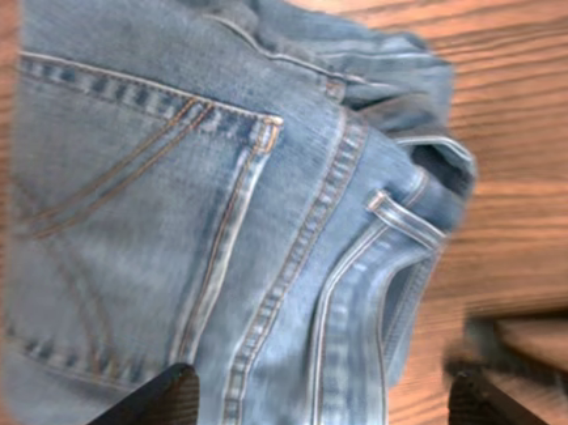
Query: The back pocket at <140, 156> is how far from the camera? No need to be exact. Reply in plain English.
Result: Around 220 millimeters.
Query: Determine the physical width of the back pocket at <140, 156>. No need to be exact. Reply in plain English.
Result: Approximately 115 millimeters.
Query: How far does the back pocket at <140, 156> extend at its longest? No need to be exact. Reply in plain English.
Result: About 166 millimeters.
